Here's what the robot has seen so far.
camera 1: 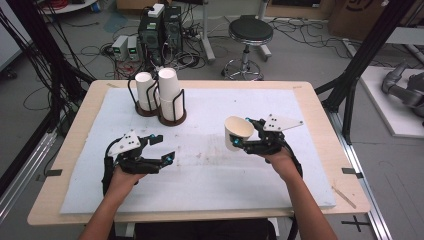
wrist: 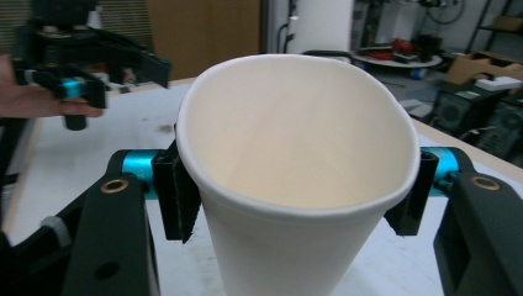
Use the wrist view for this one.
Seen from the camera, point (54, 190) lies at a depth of 29.1 cm.
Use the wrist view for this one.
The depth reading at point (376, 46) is 268.4 cm.
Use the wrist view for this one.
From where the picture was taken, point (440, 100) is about 135.9 cm away.
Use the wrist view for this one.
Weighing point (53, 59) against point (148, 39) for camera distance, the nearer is point (53, 59).
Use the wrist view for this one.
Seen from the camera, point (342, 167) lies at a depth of 9.9 cm.
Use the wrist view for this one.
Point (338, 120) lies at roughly 9.8 cm from the camera.
